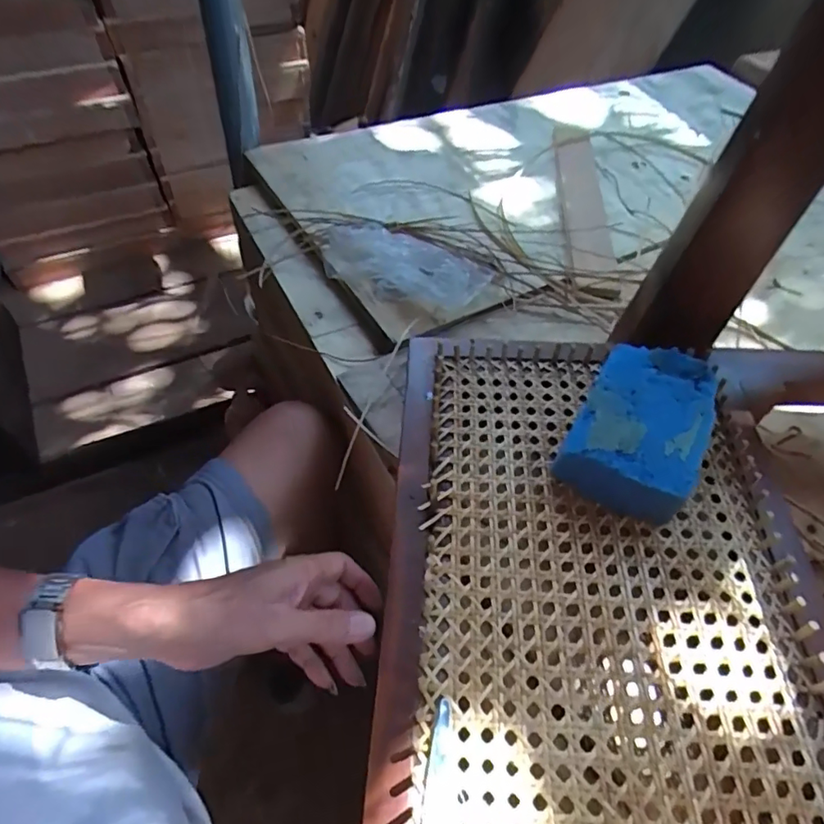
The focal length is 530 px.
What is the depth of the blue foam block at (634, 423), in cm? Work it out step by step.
Endpoints: (691, 355), (610, 511)
Real span ≈ 13.7 cm
Apparent span = √((691 - 610)² + (511 - 355)²) = 176 px
Distance from the camera = focal length × real span / apparent span = 530 × 13.7 / 176 = 41.3 cm
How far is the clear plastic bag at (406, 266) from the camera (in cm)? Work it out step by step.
Endpoints: (322, 236), (483, 290)
Real span ≈ 18.5 cm
Apparent span = √((483 - 322)² + (290 - 236)²) = 170 px
Distance from the camera = focal length × real span / apparent span = 530 × 18.5 / 170 = 57.7 cm
